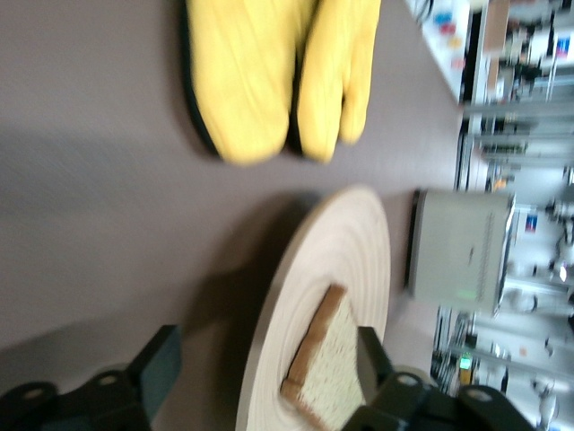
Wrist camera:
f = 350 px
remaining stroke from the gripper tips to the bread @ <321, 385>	14.6 centimetres
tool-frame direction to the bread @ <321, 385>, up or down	down
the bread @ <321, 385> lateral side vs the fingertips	right
